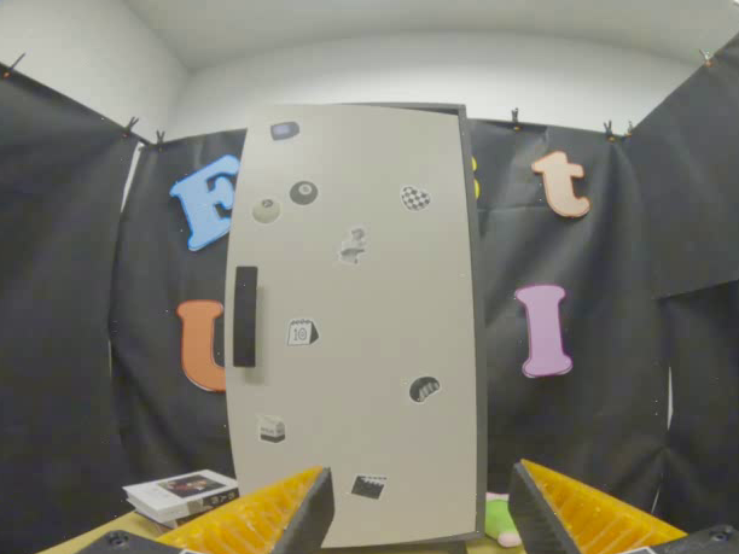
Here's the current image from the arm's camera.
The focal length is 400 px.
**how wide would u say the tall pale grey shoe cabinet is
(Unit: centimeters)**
Approximately 37 centimeters.

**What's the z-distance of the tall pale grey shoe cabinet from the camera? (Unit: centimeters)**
Approximately 57 centimeters.

